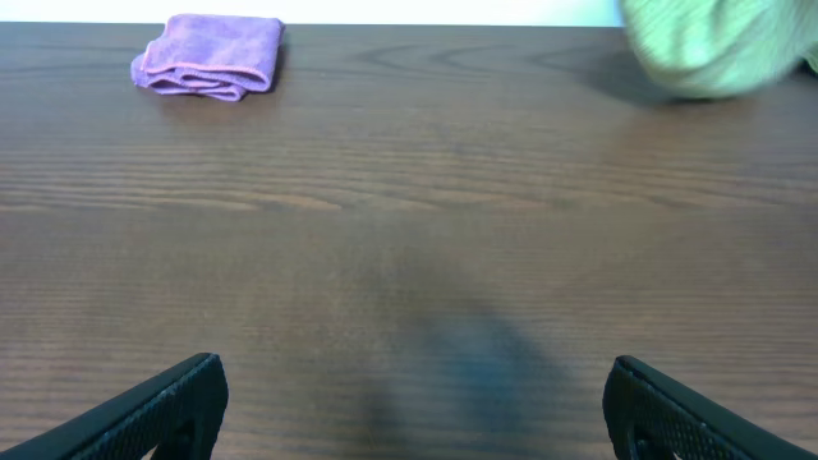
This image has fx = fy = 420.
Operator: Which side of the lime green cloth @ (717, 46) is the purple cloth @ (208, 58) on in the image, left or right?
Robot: Left
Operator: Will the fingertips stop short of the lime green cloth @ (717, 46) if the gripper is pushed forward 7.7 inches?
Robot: Yes
